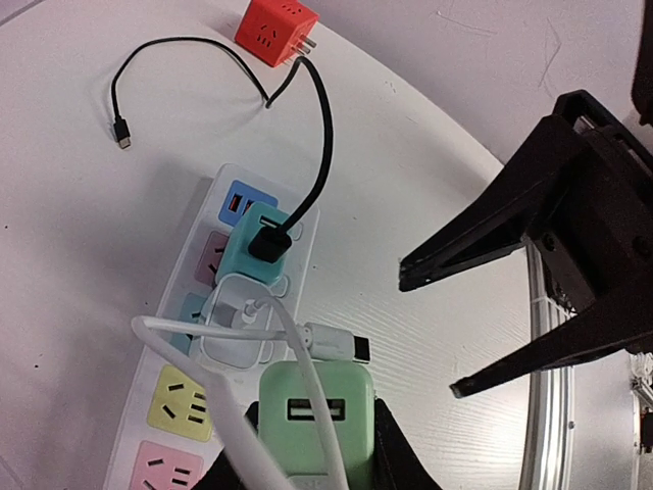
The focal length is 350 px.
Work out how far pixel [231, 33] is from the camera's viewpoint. 34 cm
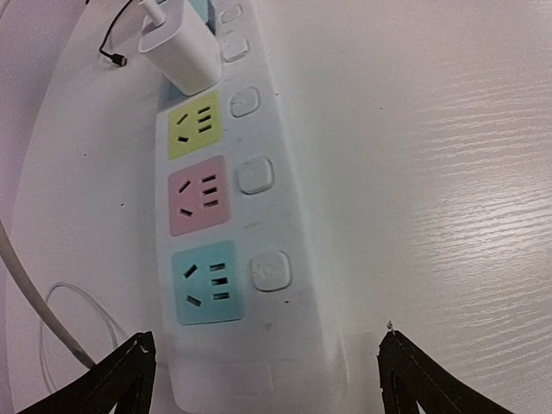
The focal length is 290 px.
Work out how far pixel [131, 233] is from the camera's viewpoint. 19 cm
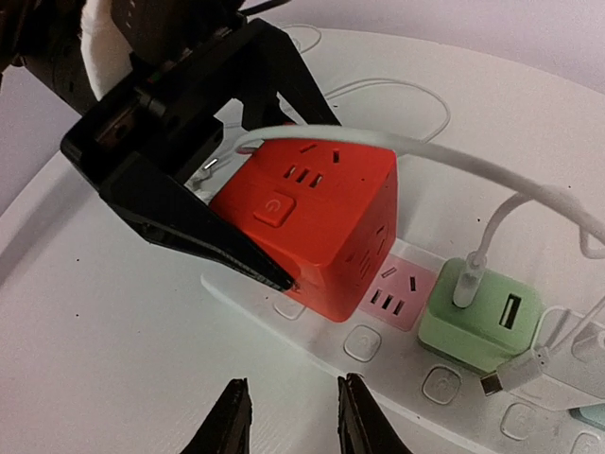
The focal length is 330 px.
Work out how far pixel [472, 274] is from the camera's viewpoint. 9 cm
